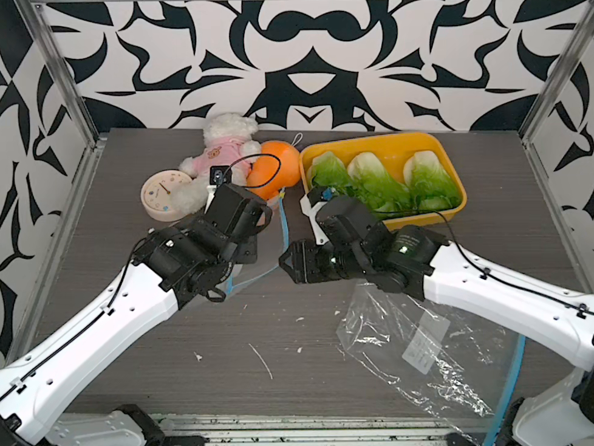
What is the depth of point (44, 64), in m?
1.05
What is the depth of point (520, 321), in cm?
48.4
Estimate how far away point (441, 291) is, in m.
0.53
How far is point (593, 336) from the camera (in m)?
0.44
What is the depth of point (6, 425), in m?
0.39
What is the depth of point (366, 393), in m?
0.83
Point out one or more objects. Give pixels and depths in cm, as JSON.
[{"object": "yellow plastic tray", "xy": [406, 175], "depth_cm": 108.2}, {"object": "small pink alarm clock", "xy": [157, 202], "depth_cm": 105.1}]
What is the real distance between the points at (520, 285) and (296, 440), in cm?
50.0
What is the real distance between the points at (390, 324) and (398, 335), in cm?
2.4
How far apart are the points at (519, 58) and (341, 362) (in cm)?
82.7
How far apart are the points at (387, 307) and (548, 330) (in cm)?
46.0
